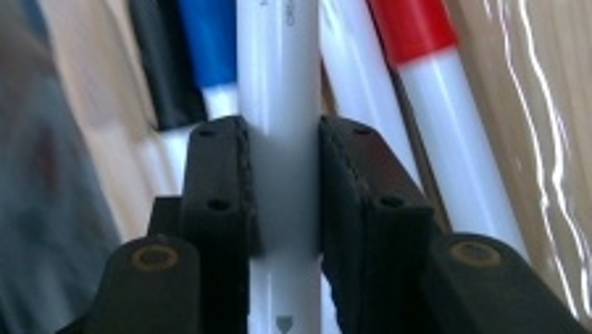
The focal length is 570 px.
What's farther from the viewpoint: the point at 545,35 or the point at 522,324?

The point at 545,35 is farther.

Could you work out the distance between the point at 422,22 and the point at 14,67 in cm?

Roughly 17.3 centimetres.

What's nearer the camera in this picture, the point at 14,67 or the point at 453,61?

That would be the point at 453,61.

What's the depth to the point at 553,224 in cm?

About 15.4 centimetres.

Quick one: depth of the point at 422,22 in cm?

That's 13.6 centimetres.

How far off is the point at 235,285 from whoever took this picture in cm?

7.8 centimetres from the camera.

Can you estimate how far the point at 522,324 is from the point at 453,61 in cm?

Just about 8.7 centimetres.

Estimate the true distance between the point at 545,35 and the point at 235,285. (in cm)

roughly 10.5 centimetres

